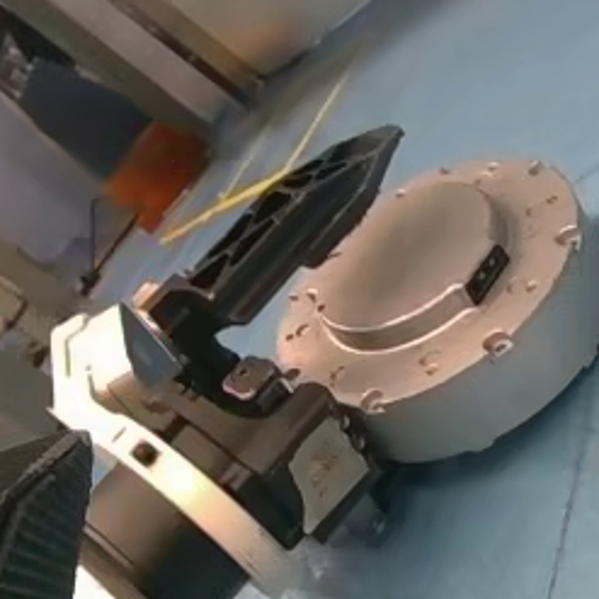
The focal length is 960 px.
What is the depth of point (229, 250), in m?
0.292
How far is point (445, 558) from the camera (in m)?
0.256
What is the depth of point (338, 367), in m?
0.272
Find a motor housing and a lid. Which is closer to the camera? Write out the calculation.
Motor housing: pixel (508, 355), depth ≈ 23.3 cm
Lid: pixel (418, 246), depth ≈ 26.9 cm
Depths: 23.3 < 26.9
Closer to the camera: motor housing
